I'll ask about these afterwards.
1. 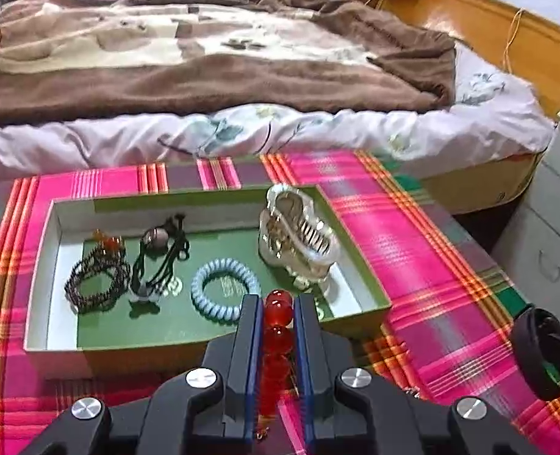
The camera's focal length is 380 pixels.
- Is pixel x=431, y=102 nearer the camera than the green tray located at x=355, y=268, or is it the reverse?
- the green tray located at x=355, y=268
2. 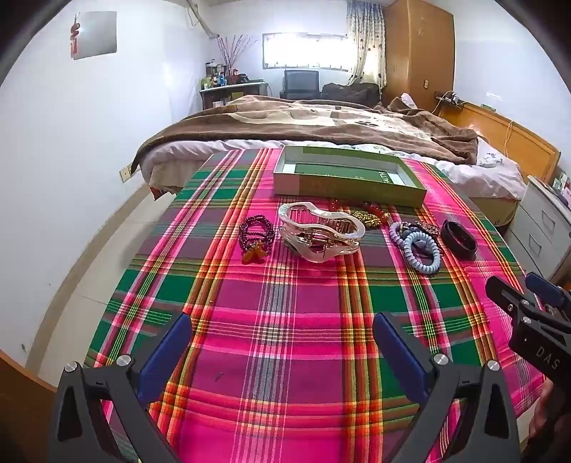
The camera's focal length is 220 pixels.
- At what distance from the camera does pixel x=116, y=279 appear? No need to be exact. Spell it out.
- thirty-three inches
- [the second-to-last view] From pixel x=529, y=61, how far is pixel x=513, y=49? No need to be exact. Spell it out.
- four inches
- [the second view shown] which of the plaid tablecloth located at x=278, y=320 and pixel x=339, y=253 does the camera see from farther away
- pixel x=339, y=253
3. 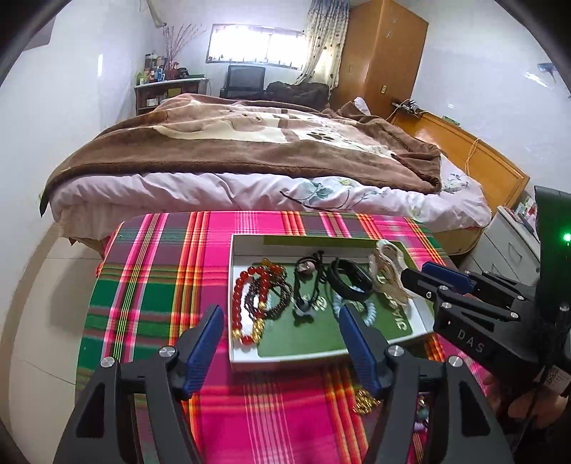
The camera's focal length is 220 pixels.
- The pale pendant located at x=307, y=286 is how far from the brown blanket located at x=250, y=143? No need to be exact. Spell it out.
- twenty-four inches
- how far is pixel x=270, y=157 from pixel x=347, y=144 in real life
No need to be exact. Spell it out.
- twenty-two inches
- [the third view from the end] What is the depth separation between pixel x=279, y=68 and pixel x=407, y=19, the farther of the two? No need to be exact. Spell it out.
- thirty-four inches
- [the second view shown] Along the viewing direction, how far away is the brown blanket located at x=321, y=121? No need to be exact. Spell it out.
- thirty-seven inches
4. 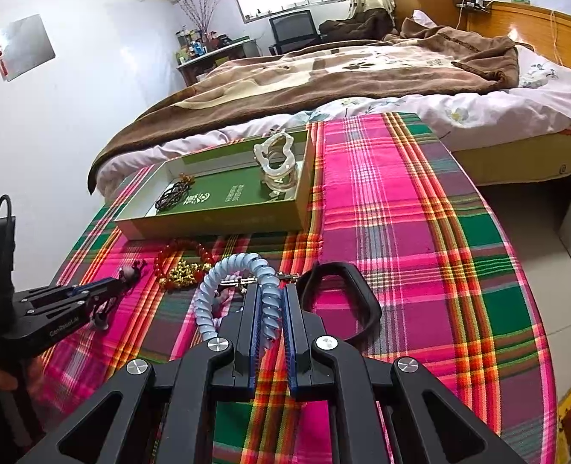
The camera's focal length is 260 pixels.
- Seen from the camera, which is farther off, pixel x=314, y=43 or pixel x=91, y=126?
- pixel x=314, y=43
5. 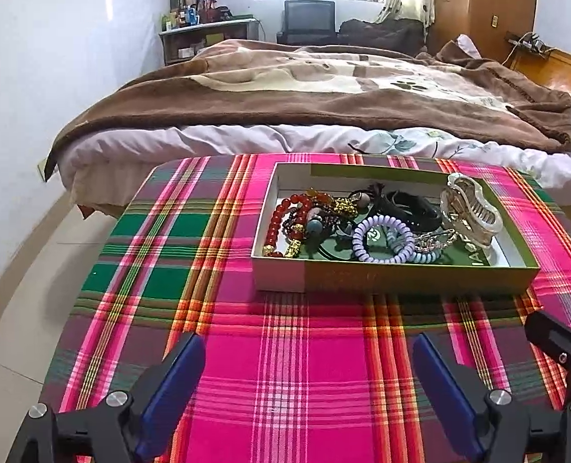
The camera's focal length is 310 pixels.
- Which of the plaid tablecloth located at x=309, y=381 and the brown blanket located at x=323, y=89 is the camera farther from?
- the brown blanket
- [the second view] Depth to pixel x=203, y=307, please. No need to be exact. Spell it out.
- seven inches
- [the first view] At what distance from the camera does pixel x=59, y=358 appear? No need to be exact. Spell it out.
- seven inches
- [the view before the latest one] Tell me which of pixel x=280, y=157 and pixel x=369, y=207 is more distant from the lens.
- pixel x=280, y=157
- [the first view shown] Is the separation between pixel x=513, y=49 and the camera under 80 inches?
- yes
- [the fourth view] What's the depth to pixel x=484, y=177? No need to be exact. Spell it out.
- twenty-two inches
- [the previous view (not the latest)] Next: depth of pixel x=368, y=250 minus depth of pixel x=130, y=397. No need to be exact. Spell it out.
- six inches
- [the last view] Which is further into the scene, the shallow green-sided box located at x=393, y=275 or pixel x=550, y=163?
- pixel x=550, y=163
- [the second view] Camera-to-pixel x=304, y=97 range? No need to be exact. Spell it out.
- eighty-seven inches
